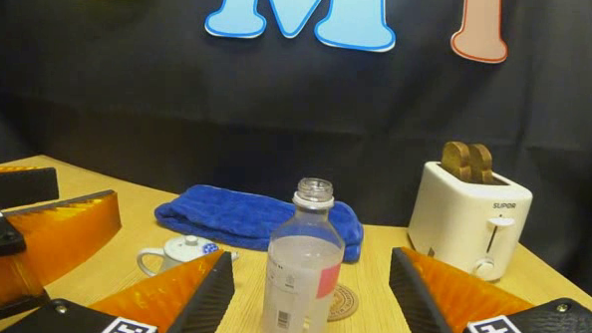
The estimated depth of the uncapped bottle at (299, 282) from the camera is 22 cm.
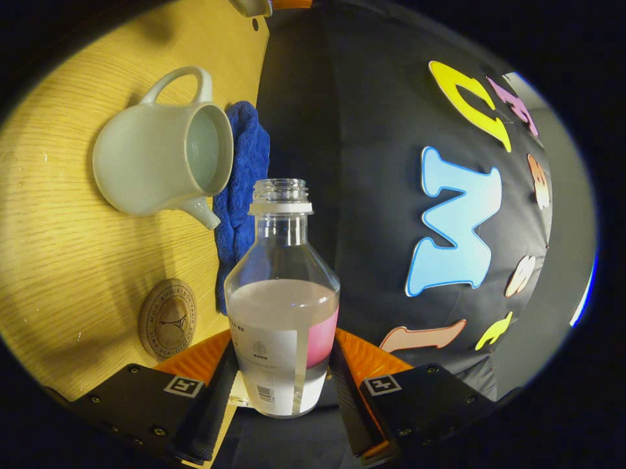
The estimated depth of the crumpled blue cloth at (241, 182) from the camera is 28 cm.
